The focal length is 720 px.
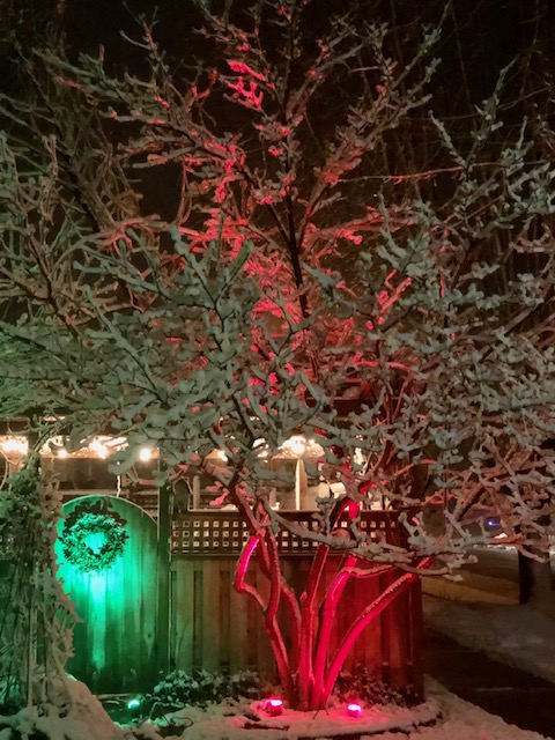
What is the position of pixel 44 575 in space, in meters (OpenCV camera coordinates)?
(-1.92, 1.69, 5.97)

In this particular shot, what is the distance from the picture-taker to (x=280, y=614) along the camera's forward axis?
841 centimetres

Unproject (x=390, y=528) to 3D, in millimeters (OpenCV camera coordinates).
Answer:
(1294, 1825, 8305)

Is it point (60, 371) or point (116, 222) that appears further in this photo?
point (116, 222)

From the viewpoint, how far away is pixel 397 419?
6.37m

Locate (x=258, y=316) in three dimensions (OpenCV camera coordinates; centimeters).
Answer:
(-22, -61, 823)

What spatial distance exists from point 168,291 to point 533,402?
2.85m

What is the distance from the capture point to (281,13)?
6469 mm

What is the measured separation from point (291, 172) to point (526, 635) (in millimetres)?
8715

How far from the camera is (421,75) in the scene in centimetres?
1025

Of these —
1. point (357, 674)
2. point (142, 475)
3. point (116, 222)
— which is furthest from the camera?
point (142, 475)

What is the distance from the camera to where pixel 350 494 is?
5531mm

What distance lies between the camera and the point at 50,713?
505 centimetres

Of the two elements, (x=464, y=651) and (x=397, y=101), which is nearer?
(x=397, y=101)

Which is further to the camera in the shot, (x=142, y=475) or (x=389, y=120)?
(x=142, y=475)

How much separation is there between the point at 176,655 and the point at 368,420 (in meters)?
4.70

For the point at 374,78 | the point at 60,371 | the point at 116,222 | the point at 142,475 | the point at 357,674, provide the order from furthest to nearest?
the point at 142,475, the point at 374,78, the point at 357,674, the point at 116,222, the point at 60,371

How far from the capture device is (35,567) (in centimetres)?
605

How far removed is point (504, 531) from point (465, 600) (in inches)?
399

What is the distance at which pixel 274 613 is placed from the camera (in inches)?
272

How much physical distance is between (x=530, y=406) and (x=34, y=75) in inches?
225

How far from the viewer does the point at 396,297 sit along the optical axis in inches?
249

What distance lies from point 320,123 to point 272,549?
5921mm
